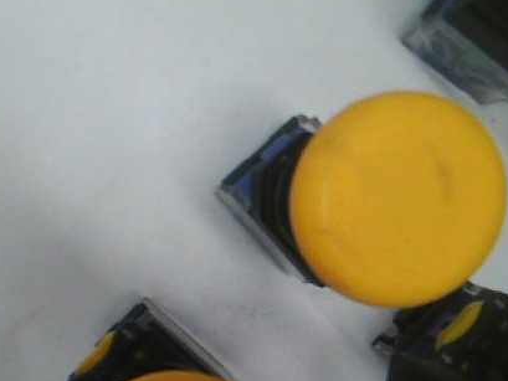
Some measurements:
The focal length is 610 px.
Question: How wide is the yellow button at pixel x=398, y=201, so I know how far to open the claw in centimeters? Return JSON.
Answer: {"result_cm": 3.8}

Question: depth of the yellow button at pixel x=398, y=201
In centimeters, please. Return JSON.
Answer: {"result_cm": 10.5}

